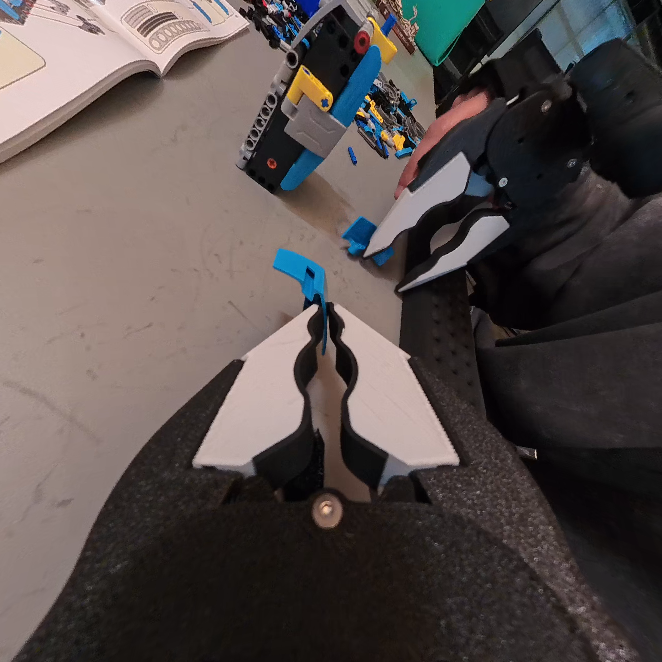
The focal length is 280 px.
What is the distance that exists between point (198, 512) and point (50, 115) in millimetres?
188

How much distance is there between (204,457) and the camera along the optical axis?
65 millimetres

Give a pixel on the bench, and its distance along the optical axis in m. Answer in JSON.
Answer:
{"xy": [125, 250], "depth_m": 0.137}

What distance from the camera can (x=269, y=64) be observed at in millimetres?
298

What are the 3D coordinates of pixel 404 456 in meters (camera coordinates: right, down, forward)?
(0.017, 0.029, 0.065)

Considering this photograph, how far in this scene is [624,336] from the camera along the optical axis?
0.239 meters

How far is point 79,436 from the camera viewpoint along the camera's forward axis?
0.102 m

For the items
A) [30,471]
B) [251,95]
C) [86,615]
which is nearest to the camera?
[86,615]

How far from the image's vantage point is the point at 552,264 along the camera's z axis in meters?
0.344

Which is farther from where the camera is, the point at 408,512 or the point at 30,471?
the point at 30,471

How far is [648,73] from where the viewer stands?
12.3cm

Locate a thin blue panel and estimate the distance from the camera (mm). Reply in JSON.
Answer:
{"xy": [304, 276], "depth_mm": 126}

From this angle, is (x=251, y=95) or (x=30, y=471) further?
(x=251, y=95)

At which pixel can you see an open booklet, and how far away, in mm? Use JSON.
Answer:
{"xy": [107, 46], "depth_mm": 153}

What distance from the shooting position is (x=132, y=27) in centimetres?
18.3

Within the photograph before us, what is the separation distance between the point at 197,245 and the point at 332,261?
0.108 metres

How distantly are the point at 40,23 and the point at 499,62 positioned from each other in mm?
280

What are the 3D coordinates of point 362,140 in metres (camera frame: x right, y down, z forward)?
(0.042, -0.257, 0.376)

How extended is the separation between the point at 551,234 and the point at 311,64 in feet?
1.055

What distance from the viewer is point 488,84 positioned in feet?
0.686
